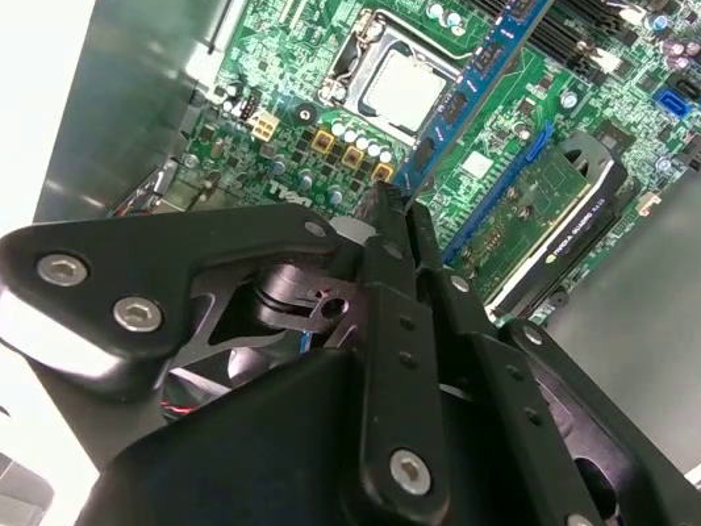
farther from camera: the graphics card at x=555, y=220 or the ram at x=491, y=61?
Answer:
The graphics card
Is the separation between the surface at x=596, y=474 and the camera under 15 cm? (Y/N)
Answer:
Y
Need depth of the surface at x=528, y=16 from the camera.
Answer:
15.0 cm
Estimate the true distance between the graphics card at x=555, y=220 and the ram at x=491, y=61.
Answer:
9.0 cm
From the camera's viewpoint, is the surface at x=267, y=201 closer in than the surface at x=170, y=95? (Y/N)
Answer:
N
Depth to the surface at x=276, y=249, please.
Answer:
10.5 cm
